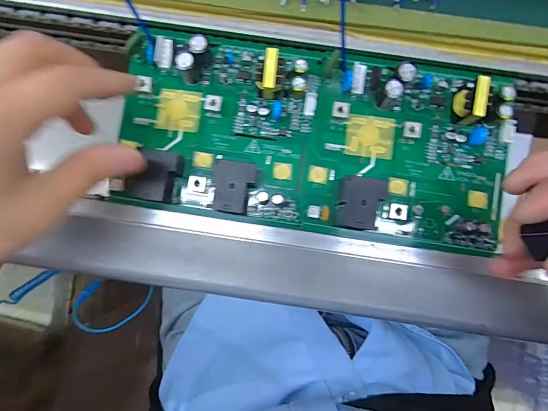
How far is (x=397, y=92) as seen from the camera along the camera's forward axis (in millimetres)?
212

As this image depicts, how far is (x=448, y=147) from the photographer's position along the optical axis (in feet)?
0.753

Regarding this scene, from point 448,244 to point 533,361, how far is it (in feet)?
1.610

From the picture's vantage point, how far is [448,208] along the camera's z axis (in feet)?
0.743

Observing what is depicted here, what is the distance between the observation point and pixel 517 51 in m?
0.222

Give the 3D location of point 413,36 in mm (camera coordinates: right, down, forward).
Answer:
(91, -111, 224)

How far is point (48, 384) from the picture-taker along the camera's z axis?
42.6 cm

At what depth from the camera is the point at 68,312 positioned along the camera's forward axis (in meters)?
0.495

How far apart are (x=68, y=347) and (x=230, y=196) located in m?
0.406

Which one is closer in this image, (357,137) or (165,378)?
(357,137)

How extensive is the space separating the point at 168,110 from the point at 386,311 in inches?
7.65

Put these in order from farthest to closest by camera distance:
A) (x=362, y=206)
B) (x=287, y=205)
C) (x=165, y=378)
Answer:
(x=165, y=378), (x=287, y=205), (x=362, y=206)

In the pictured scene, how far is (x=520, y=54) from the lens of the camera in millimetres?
223

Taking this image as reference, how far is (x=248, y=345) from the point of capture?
0.325m

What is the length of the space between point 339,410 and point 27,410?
0.381 m

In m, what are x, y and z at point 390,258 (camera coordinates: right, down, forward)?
(0.074, 0.034, 0.218)

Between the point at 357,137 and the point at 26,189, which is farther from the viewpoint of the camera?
the point at 357,137

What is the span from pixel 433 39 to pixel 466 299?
16.8 cm

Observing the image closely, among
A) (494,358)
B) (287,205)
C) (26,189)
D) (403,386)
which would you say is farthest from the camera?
(494,358)

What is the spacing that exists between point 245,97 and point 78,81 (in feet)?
0.340

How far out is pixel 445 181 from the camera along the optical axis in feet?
0.747

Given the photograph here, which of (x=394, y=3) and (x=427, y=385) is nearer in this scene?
(x=394, y=3)

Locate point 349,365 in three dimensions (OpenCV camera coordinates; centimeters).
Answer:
(6.3, 13.6, 29.0)
